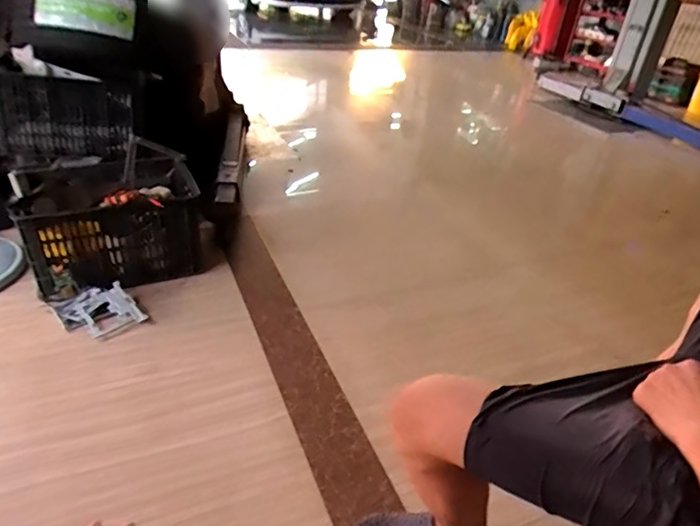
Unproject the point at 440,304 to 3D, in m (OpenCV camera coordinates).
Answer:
(0.306, 0.139, 1.668)

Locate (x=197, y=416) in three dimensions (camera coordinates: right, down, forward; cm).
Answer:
(-36.0, 36.2, 117.2)

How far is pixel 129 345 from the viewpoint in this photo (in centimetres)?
133.4

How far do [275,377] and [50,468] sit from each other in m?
0.523

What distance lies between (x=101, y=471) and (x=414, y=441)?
0.751 meters

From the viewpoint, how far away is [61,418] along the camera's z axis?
1.136 metres

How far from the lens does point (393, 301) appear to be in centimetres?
166.3

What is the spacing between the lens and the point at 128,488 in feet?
3.294

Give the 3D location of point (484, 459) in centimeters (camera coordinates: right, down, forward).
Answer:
(15.6, 22.7, 57.3)

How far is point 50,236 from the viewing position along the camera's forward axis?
137.9 centimetres

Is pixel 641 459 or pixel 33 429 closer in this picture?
pixel 641 459

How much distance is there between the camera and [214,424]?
116.1 cm

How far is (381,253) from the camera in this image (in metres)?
2.087

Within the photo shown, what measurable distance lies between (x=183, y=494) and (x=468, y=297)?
3.542 ft

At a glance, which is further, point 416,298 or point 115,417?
point 416,298

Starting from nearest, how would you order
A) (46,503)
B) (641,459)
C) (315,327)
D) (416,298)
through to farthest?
(641,459), (46,503), (315,327), (416,298)

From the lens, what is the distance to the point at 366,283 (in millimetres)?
1787

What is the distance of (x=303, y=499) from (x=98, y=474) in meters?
0.427

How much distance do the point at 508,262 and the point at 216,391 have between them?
1.333 m

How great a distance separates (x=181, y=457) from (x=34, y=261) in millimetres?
759

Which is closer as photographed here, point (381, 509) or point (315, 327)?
point (381, 509)

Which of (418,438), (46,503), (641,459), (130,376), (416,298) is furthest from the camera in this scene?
(416,298)

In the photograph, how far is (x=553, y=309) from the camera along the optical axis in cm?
175.8
